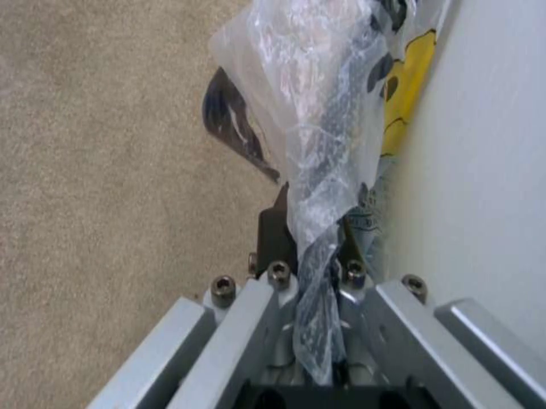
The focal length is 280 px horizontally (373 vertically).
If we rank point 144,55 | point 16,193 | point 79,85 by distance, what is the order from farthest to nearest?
point 144,55
point 79,85
point 16,193

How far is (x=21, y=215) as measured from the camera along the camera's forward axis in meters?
0.318

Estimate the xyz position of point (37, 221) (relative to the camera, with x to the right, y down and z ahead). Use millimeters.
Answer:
(-277, 14, 323)

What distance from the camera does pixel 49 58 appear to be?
354 mm

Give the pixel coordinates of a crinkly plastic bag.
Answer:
(318, 114)

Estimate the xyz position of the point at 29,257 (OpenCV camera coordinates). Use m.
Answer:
(-0.279, 0.045, 0.316)

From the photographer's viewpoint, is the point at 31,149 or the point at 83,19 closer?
the point at 31,149

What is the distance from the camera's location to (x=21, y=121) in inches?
13.04

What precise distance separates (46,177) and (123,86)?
132 mm

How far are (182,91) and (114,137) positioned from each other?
111 millimetres

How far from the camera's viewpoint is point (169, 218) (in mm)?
390

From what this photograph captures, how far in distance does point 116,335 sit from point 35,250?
0.118m

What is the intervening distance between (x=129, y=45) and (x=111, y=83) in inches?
2.10

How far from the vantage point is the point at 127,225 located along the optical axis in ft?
1.198

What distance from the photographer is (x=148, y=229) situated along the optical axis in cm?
37.5

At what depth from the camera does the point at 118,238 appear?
358mm

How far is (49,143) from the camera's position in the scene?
1.115 feet

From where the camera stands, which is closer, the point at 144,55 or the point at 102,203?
the point at 102,203
